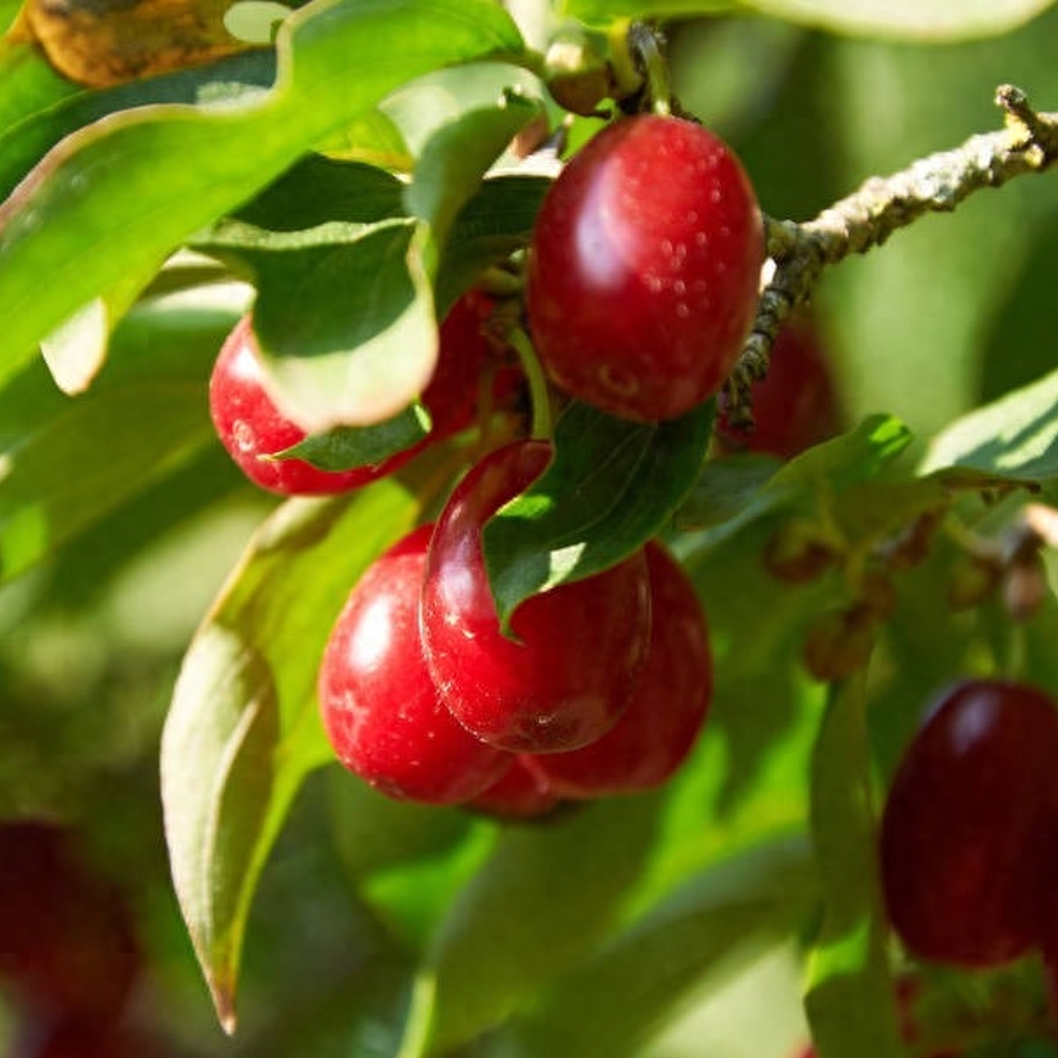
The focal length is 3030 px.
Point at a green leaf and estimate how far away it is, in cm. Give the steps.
Pixel: (261, 707)
Edges: (224, 1023), (325, 503)
Size in the image = √((325 − 224)² + (1023 − 503)²) = 530 px
Physical size ≈ 3.1 cm
Distance = focal length × physical size / size in the image = 3030 × 3.1 / 530 = 17.7 cm
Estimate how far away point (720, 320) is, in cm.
14.3
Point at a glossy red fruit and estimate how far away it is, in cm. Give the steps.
Pixel: (549, 627)
Edges: (463, 477), (577, 746)
Size in the image = √((577 − 463)² + (746 − 477)²) = 292 px
Physical size ≈ 1.5 cm
Distance = focal length × physical size / size in the image = 3030 × 1.5 / 292 = 15.6 cm
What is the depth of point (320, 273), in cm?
14.6
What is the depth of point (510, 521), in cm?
15.2
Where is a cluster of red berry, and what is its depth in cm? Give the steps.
Pixel: (430, 594)
Edges: (440, 803), (666, 117)
Size in the image = √((666 − 440)² + (803 − 117)²) = 722 px
Physical size ≈ 3.7 cm
Distance = focal length × physical size / size in the image = 3030 × 3.7 / 722 = 15.5 cm
